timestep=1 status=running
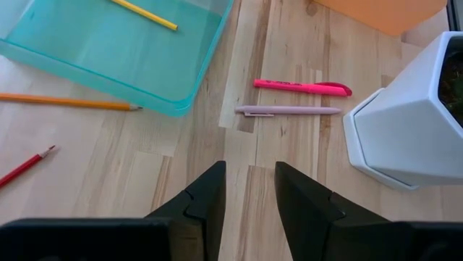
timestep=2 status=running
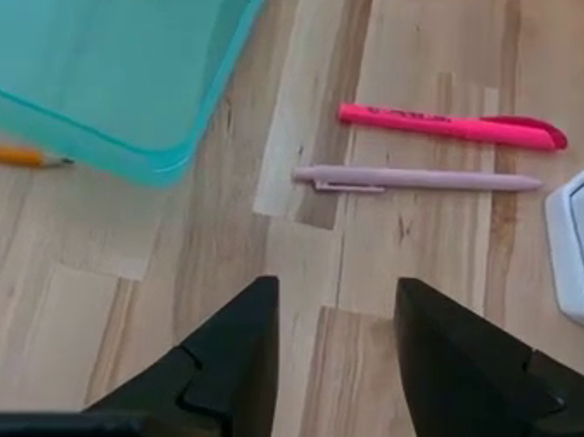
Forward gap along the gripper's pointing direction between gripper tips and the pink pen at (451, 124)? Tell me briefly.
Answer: Approx. 220 millimeters.
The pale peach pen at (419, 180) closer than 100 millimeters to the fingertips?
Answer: No.
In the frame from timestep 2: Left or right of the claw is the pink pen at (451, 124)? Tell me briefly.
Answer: That's right.
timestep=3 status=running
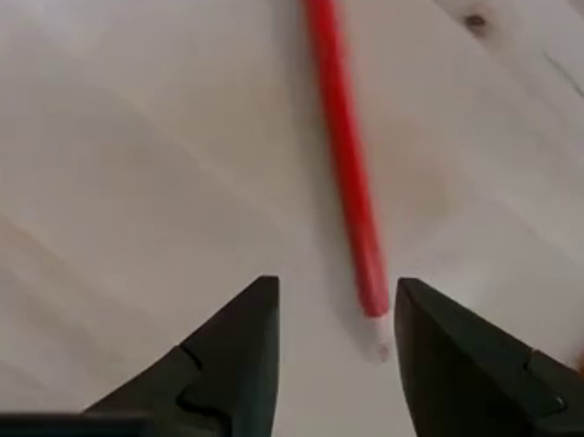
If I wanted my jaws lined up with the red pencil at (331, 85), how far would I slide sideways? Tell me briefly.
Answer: Maybe 2 millimeters left.
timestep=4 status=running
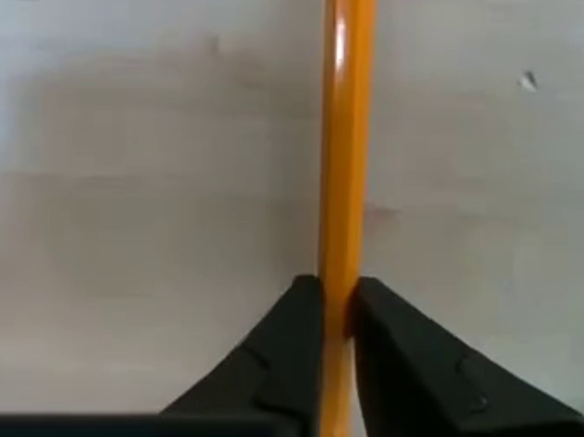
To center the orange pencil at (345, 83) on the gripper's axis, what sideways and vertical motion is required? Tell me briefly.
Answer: 2 millimeters left and 43 millimeters up, roughly.
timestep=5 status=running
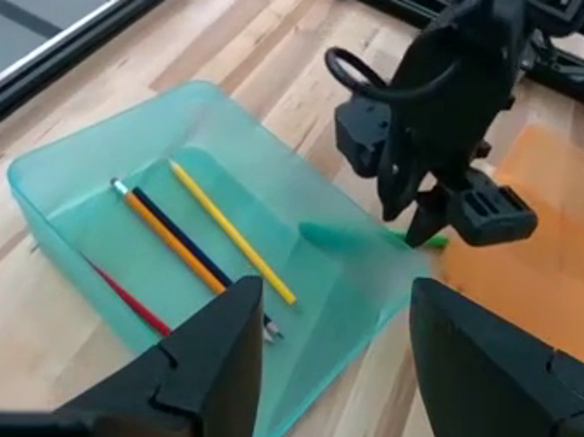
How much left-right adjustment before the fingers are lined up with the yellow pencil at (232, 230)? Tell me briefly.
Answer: About 64 millimeters left, I think.
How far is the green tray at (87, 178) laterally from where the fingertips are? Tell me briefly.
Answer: Something like 178 millimeters left.
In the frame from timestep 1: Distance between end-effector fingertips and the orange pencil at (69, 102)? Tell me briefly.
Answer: 260 millimeters from the fingertips.
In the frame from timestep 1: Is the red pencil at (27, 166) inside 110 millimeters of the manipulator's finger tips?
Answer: No.
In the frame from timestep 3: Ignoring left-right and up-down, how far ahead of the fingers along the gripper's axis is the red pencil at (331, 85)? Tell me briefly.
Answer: Around 41 millimeters to go.
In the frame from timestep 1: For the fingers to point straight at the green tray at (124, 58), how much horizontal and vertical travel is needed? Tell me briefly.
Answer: 149 millimeters left and 43 millimeters up should do it.
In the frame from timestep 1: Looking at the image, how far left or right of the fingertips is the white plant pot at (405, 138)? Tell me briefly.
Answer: Estimate: 149 millimeters right.
